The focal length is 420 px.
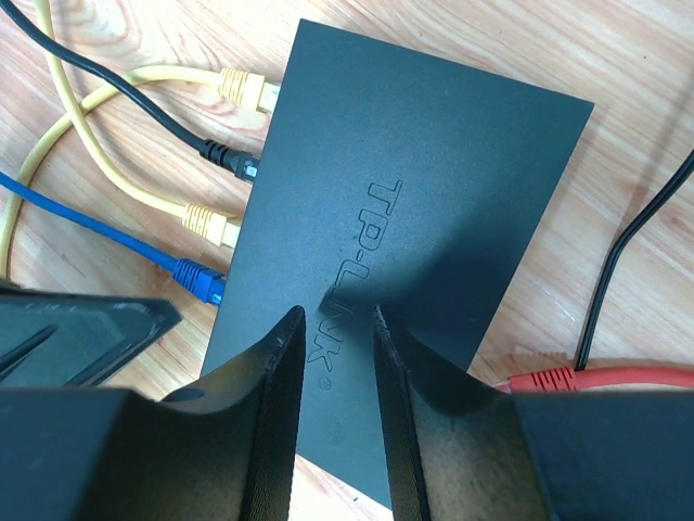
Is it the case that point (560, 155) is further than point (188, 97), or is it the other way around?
point (188, 97)

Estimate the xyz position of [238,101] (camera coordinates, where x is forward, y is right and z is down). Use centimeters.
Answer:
(17.6, -4.4, -6.6)

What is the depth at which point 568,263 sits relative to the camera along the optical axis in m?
0.148

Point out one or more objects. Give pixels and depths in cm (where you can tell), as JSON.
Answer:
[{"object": "red cable", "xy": [564, 378]}, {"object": "blue plug", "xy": [201, 279], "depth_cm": 18.5}]

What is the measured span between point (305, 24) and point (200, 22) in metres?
0.070

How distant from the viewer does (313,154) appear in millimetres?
147

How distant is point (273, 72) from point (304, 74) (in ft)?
0.124

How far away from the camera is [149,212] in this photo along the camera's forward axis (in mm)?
210

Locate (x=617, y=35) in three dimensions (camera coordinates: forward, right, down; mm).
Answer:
(133, 88, -72)

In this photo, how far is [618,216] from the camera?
0.141m

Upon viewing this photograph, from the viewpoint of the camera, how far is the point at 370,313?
5.89 inches

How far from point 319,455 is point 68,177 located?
194mm

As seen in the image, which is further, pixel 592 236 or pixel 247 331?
pixel 247 331

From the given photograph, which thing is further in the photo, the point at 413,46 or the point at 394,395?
the point at 413,46

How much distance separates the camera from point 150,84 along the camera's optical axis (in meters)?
0.198

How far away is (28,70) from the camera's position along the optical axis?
0.730 ft

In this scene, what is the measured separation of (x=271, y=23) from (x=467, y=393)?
16.3cm

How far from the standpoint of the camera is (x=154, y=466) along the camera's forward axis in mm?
38
